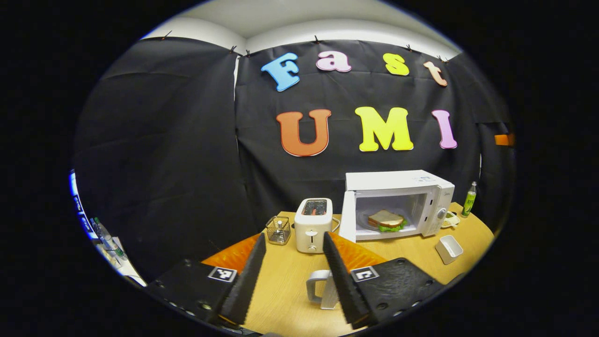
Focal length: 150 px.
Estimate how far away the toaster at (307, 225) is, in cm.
42.6
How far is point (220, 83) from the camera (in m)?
0.61
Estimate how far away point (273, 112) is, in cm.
77.8
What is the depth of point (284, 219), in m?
0.54
